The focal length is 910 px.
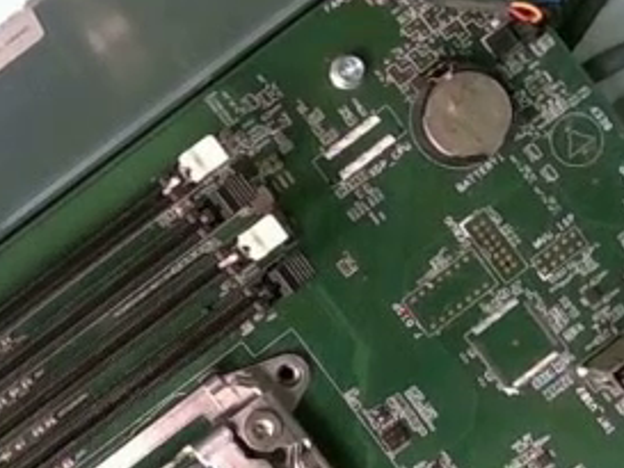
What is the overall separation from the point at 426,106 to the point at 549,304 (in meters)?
0.054

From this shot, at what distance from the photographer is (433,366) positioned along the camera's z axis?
211mm

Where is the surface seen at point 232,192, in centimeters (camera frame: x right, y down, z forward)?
(-1.7, -0.8, 18.9)

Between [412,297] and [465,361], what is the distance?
0.019m

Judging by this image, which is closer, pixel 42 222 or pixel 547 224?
pixel 42 222

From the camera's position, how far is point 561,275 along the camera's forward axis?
217 mm

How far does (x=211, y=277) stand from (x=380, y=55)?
0.064m

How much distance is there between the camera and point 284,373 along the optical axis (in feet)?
0.676

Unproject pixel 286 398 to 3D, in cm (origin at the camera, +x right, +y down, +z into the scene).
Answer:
(-0.6, 3.7, 20.4)

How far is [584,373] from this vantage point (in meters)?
0.217

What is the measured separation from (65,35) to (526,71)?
13.5cm

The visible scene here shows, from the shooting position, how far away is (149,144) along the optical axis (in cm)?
20.1

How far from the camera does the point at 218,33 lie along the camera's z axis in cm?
17.8

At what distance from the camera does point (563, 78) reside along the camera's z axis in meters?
0.220

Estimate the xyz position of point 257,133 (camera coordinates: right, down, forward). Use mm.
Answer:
(-13, -23, 207)

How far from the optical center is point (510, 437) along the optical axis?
0.701 feet

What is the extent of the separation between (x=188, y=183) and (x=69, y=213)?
0.028 meters

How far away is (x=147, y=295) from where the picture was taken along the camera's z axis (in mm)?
199
